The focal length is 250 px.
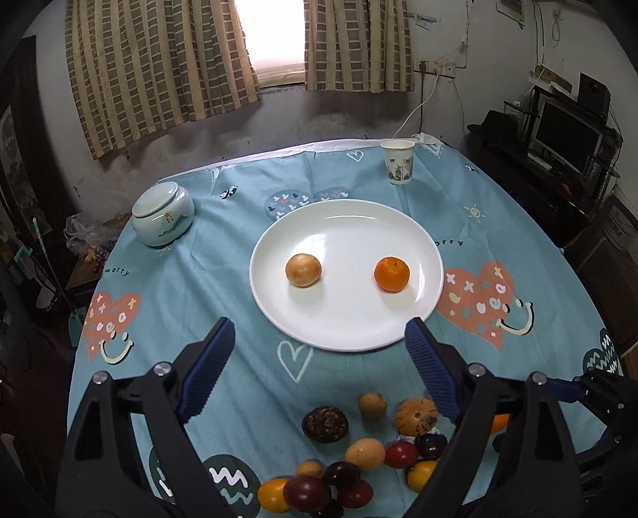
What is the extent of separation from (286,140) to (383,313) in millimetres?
989

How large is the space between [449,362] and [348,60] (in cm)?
97.5

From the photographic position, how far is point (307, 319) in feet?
0.93

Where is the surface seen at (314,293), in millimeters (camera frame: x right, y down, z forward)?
(-6, 52, 311)

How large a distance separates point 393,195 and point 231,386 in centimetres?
41.7

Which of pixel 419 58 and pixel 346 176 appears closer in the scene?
pixel 346 176

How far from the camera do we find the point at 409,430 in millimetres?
172

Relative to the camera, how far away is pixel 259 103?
891 mm

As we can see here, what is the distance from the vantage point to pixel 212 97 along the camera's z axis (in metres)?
0.75

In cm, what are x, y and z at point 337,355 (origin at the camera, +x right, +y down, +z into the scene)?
(2.1, 11.3, 25.3)

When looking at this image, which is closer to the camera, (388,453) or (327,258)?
(388,453)

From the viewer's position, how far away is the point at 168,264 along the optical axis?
14.50 inches

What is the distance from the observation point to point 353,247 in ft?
1.18

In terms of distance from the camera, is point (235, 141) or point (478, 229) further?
point (235, 141)

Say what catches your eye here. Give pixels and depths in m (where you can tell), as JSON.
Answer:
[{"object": "white plate", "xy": [347, 335], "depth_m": 0.266}, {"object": "paper cup", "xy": [398, 161], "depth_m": 0.446}, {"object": "monitor", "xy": [566, 132]}, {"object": "blue patterned cloth", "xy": [180, 279], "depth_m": 0.342}, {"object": "tan round fruit", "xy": [303, 270], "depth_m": 0.303}, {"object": "orange tangerine", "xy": [392, 274], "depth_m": 0.285}]

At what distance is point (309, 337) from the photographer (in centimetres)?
25.0

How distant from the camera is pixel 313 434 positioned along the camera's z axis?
18.5cm

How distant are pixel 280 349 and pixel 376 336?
110mm
